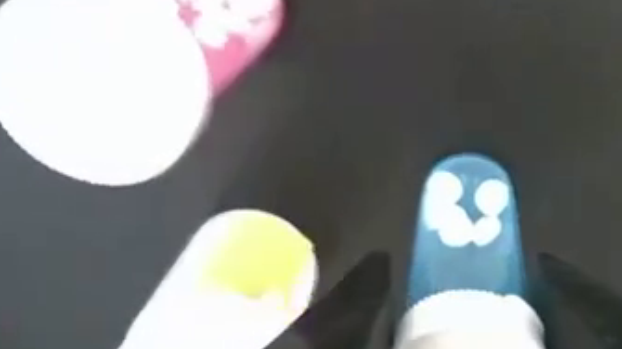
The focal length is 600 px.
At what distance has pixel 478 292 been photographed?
8.5 cm

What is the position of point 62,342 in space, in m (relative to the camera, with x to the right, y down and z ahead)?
(-0.068, 0.047, 0.180)

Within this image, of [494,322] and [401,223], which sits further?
[401,223]

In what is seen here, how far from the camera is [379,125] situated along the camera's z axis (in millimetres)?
135

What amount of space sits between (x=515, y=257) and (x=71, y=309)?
12.6 centimetres

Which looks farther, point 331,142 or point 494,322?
point 331,142

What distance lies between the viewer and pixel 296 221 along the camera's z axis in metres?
0.150

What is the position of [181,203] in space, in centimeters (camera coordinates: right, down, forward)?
(-3.1, 0.7, 15.3)

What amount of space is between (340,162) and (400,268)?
0.105ft

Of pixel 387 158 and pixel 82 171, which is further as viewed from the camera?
pixel 387 158

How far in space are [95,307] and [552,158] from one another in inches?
4.94

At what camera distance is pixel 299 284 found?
0.146m

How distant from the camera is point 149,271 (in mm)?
164

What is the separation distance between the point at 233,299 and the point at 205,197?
1.20 inches

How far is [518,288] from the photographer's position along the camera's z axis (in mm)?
91

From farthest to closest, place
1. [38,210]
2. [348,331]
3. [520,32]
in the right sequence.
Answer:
[38,210]
[520,32]
[348,331]

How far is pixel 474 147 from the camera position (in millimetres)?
133

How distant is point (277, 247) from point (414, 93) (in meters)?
0.049

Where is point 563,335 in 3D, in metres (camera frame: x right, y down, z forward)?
(0.035, 0.022, 0.078)

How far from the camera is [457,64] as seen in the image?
126mm

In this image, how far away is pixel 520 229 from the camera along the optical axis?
0.141m

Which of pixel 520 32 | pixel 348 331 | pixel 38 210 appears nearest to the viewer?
pixel 348 331
